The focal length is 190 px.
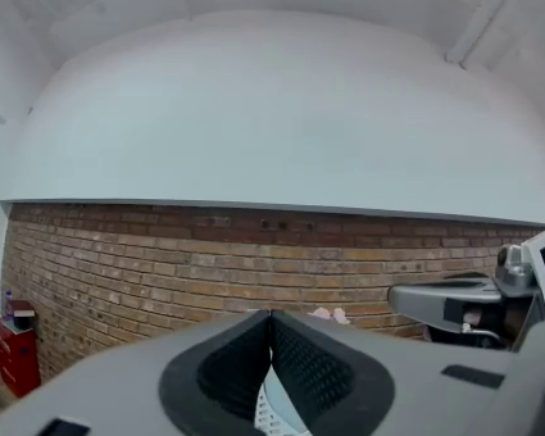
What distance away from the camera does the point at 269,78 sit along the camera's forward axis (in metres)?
0.849

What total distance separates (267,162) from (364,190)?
15.51 inches

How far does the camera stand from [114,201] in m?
0.744

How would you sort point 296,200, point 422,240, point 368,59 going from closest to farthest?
point 296,200 < point 422,240 < point 368,59

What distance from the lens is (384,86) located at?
841mm

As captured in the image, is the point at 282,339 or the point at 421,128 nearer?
the point at 282,339

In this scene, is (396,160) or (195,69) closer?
(396,160)

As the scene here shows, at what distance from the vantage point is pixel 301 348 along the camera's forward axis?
7.9 centimetres

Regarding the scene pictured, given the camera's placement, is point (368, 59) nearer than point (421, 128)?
No

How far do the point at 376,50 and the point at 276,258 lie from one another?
1414 mm

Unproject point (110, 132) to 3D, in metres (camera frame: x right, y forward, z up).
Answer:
(-0.861, 0.795, 0.459)

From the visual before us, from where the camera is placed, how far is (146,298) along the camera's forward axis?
74.1cm

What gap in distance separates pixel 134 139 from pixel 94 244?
59.8 cm

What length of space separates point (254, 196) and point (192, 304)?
1.711ft

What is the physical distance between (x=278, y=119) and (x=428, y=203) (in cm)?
73.4

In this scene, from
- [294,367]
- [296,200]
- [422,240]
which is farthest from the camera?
[422,240]

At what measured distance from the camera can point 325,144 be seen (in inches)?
29.66

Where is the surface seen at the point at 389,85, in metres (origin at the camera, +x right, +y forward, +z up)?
(0.642, 0.845, 0.723)

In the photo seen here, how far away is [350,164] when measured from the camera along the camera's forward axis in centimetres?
73.1

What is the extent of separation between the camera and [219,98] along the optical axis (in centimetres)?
82.1

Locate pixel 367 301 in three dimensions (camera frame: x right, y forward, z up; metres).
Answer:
(0.402, 0.737, -0.355)

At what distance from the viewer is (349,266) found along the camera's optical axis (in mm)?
778

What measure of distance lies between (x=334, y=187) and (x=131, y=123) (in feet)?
3.399
